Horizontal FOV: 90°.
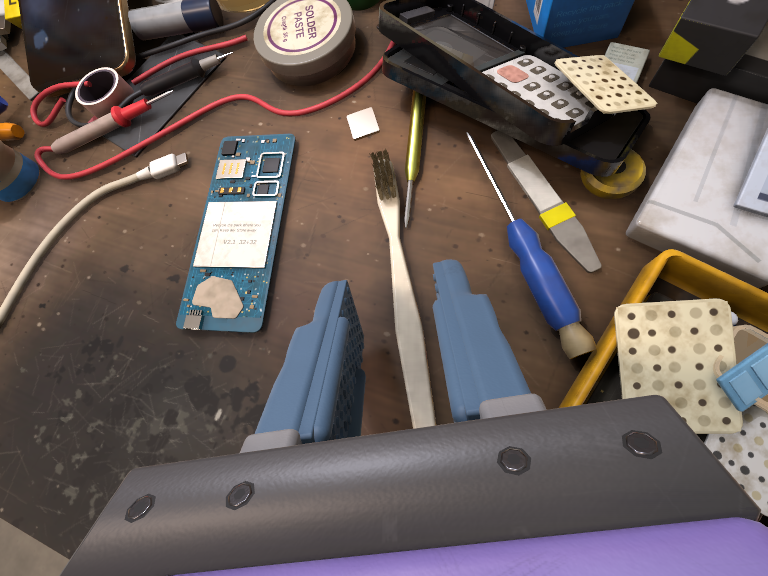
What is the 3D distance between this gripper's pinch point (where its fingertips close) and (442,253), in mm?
41

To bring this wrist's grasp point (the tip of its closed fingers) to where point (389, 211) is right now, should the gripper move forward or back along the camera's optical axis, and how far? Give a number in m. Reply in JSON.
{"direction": "forward", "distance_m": 0.033}

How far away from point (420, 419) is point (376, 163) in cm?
12.1

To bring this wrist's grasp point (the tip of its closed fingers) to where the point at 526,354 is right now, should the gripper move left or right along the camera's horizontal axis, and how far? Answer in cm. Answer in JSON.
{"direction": "right", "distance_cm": 5.4}

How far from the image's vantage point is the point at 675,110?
184 millimetres

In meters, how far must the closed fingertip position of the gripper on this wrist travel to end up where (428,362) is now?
0.033

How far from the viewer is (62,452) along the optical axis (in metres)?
0.179

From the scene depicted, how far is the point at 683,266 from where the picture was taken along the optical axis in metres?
0.148

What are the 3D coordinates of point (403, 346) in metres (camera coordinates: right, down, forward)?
(0.008, 0.025, 0.165)

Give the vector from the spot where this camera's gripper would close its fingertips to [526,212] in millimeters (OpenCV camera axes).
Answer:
(62, -41, 27)

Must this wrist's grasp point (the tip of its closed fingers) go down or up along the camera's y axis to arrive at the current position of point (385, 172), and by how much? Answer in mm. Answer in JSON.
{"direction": "up", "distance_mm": 60}

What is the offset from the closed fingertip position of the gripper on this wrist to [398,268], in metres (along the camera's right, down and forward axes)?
(0.002, -0.014, 0.023)

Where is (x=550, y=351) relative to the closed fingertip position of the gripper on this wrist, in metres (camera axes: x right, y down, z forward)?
(0.064, 0.021, 0.006)

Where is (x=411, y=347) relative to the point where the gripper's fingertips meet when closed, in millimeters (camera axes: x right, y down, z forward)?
(7, 20, 10)

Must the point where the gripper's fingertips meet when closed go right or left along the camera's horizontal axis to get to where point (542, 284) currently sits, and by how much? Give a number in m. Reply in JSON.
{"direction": "right", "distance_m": 0.059}

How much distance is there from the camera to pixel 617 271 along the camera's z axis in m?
0.165

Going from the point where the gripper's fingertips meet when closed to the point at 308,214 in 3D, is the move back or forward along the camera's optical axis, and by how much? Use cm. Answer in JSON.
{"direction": "forward", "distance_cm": 4.6}

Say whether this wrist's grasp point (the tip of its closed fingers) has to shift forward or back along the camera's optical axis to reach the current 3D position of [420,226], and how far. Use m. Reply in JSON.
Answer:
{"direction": "forward", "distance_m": 0.033}
